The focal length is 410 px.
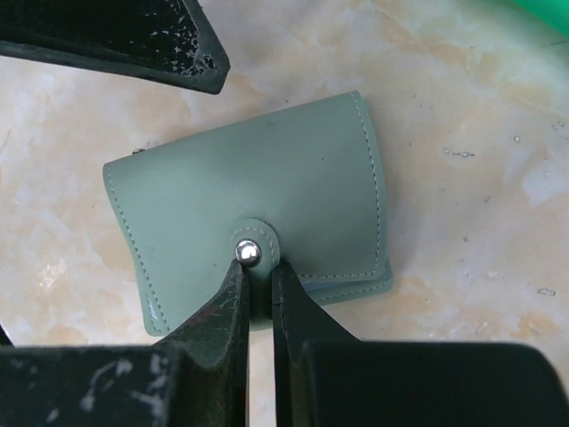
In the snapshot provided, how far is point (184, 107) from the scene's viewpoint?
0.189 meters

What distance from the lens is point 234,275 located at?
12.7cm

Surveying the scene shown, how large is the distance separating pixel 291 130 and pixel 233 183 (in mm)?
28

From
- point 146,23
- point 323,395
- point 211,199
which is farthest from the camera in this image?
point 211,199

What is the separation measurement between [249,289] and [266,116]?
0.068 metres

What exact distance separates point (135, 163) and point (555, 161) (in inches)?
6.24

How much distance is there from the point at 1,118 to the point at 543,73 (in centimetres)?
25.7

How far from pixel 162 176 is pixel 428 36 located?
0.393 ft

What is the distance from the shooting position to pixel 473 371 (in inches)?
1.28

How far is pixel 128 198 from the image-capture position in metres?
0.149

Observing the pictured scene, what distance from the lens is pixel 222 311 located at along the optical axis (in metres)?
0.095

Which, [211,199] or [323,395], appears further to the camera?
[211,199]

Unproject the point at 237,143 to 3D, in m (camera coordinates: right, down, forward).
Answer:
(-0.017, -0.025, 0.147)

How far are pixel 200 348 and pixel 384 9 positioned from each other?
0.512ft

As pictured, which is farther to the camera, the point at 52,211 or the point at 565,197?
the point at 52,211

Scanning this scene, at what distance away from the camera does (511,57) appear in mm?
158

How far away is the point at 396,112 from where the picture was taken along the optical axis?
168 mm

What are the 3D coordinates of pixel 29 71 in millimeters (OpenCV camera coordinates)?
(-134, -75, 209)

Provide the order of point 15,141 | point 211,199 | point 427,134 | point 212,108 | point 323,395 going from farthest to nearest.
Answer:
point 15,141 > point 212,108 > point 427,134 > point 211,199 > point 323,395

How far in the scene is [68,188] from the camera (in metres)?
0.203

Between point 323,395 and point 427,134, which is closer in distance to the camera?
point 323,395

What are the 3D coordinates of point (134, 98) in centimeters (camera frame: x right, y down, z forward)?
(-7.3, -5.6, 19.5)

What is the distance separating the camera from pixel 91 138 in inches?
7.87
